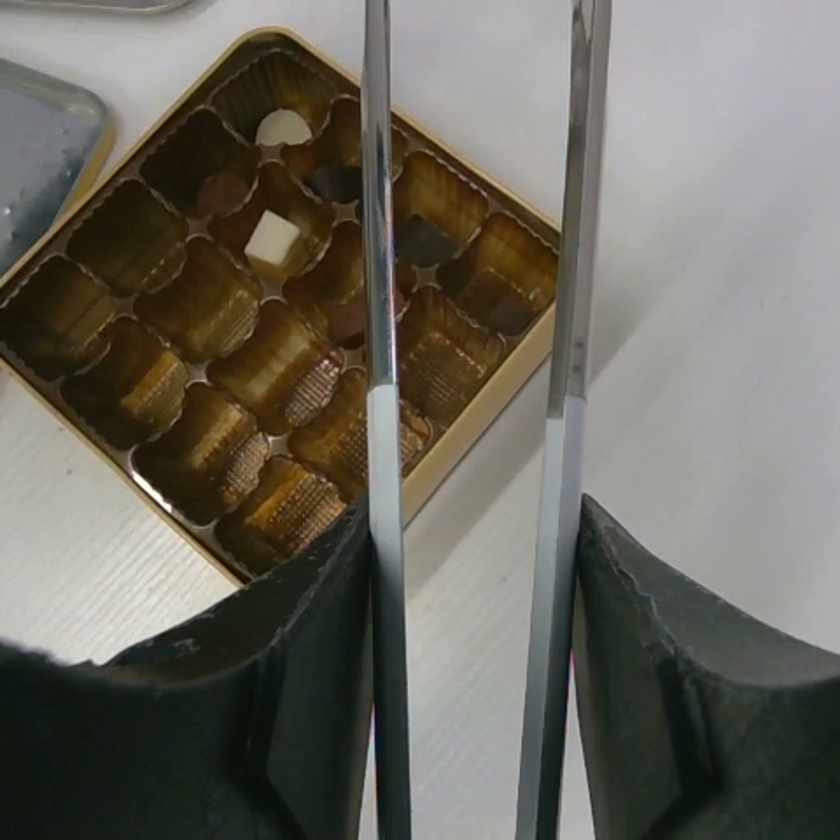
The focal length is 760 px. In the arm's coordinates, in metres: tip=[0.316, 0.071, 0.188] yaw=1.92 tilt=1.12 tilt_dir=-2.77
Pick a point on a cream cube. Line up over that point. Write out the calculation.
Cream cube: at (273, 237)
Spot straight below the gripper: (494, 557)
Offset right in the picture ≈ -0.089 m
Offset up in the picture ≈ 0.128 m
Picture right, in the arm's axes = (cos(yaw), sin(yaw)) = (cos(1.92), sin(1.92)) = (-0.342, 0.940)
Picture up, in the arm's axes = (-sin(yaw), cos(yaw)) = (-0.940, -0.342)
Move = offset right × picture right + offset up × picture up = -0.089 × (-0.342, 0.940) + 0.128 × (-0.940, -0.342) = (-0.090, -0.127) m
New position = tip + move = (0.316, 0.071) + (-0.090, -0.127) = (0.226, -0.056) m
Distance to move = √((-0.090)² + (-0.127)²) = 0.156 m
Lined up already (within 0.02 m)? 0.156 ≥ 0.02, so no
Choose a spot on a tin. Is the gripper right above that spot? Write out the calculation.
Tin: at (109, 457)
Spot straight below the gripper: (494, 557)
Offset right in the picture ≈ -0.144 m
Offset up in the picture ≈ 0.034 m
Picture right, in the arm's axes = (cos(yaw), sin(yaw)) = (cos(1.92), sin(1.92)) = (-0.342, 0.940)
Picture up, in the arm's axes = (-sin(yaw), cos(yaw)) = (-0.940, -0.342)
Move = offset right × picture right + offset up × picture up = -0.144 × (-0.342, 0.940) + 0.034 × (-0.940, -0.342) = (0.017, -0.147) m
New position = tip + move = (0.316, 0.071) + (0.017, -0.147) = (0.333, -0.076) m
Distance to move = √(0.017² + (-0.147)²) = 0.148 m
Lined up (within 0.02 m)? 0.148 ≥ 0.02, so no
